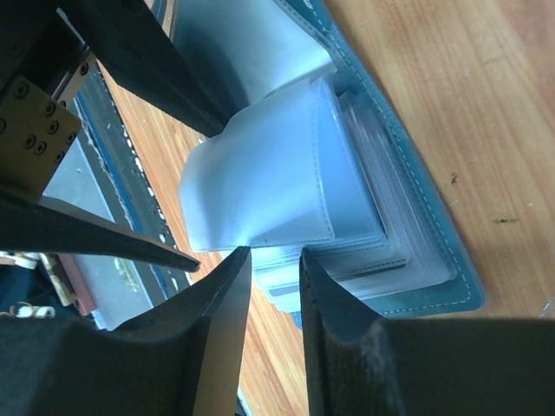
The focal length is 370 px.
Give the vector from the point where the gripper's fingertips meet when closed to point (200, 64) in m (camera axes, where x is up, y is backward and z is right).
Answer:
(0.081, -0.014, -0.032)

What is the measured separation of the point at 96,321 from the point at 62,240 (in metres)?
0.713

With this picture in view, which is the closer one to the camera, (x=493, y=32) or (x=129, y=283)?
(x=493, y=32)

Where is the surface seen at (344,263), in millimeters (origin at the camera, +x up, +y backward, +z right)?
(-19, -132, 24)

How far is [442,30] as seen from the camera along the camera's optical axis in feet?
0.326

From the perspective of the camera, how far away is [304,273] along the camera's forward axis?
0.378 feet

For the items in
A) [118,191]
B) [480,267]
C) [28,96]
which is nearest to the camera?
[480,267]

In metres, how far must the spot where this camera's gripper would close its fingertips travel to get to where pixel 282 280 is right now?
0.019

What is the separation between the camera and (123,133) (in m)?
0.298

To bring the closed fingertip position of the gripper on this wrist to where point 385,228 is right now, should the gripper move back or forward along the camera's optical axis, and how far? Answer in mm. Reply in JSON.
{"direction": "back", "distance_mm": 30}

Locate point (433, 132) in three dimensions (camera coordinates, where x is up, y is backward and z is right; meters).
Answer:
(0.023, -0.112, 0.047)

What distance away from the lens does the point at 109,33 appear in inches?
4.92

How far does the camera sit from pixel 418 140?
0.381ft

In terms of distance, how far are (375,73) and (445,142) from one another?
0.103 feet

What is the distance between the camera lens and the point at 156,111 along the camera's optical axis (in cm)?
24.2

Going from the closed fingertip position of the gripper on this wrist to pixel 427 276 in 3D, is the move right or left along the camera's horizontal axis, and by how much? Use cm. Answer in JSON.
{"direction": "right", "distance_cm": 4.9}

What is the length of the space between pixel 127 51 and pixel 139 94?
0.121 ft

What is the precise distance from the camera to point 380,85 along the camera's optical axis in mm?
119

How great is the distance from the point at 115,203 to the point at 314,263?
0.978ft

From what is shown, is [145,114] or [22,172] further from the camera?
[145,114]

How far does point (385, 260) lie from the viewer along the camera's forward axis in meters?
0.123

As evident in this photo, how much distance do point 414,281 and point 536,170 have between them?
0.159 ft

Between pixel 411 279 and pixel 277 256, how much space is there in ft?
0.178

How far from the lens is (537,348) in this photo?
0.031m

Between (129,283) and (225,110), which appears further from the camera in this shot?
(129,283)

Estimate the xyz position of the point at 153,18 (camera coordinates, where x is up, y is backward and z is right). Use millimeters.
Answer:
(66, -130, -43)

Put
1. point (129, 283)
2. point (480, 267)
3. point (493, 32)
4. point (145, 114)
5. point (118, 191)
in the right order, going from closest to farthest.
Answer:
point (493, 32)
point (480, 267)
point (145, 114)
point (118, 191)
point (129, 283)
